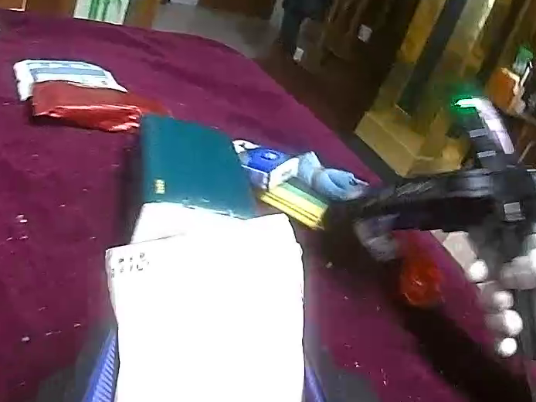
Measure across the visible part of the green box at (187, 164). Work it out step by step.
Actual size: about 8.9 cm
Opposite edges: (140, 157), (247, 173)
Size in the image = sqrt((247 - 140)^2 + (173 - 157)^2) = 108 px
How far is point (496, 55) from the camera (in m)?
1.933
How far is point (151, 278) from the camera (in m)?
0.123
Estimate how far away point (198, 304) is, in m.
0.116
